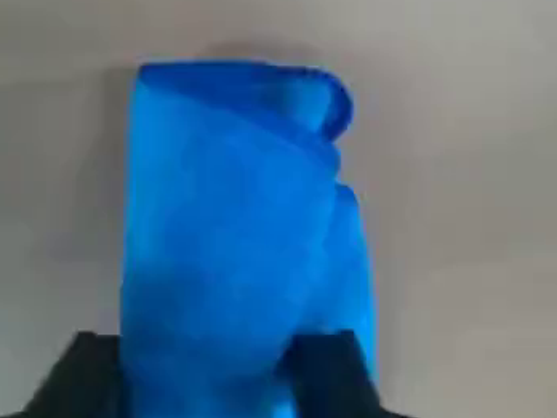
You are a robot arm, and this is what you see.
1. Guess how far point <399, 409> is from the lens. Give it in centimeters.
approx. 26.5 centimeters
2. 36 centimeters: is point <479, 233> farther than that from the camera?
no
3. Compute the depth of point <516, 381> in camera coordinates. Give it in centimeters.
approx. 26.5 centimeters
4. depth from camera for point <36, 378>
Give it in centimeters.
approx. 24.3 centimeters
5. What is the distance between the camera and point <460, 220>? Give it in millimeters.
approx. 229 millimeters
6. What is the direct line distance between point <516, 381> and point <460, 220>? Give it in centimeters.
approx. 8.3 centimeters
